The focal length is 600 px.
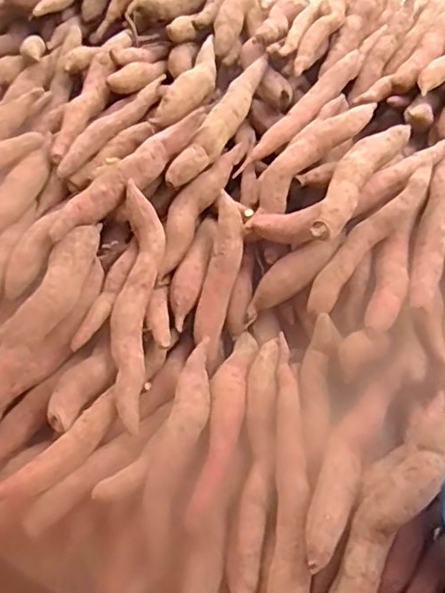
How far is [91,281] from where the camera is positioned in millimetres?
634

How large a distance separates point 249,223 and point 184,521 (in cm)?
30.4

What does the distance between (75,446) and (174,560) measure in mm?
135

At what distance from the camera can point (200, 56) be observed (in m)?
0.786

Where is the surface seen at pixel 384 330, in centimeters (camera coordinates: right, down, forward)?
(16.3, 3.4, 60.6)

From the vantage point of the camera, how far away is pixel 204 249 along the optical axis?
2.174ft

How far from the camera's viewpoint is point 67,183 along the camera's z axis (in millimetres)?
705

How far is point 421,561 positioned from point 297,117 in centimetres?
49.6

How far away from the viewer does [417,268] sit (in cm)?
63.1

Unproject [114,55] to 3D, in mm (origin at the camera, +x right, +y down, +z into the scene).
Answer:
(-142, -316, 770)

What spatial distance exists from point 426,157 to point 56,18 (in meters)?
0.571

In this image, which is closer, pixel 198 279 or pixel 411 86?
pixel 198 279

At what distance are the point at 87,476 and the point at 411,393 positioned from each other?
318mm

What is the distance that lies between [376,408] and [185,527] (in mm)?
209

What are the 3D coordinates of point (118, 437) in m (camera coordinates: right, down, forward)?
(-0.102, 0.138, 0.591)

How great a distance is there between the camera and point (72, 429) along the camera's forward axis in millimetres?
570

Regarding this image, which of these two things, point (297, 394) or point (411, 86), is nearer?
point (297, 394)

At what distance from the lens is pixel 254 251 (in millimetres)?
665

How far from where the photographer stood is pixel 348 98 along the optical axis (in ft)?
2.491

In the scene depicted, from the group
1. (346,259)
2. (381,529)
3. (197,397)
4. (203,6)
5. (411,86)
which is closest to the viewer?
(381,529)

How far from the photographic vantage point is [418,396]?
0.583 m

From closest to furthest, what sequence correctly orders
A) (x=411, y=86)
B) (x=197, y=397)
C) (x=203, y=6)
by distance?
(x=197, y=397), (x=411, y=86), (x=203, y=6)

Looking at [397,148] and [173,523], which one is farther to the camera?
[397,148]
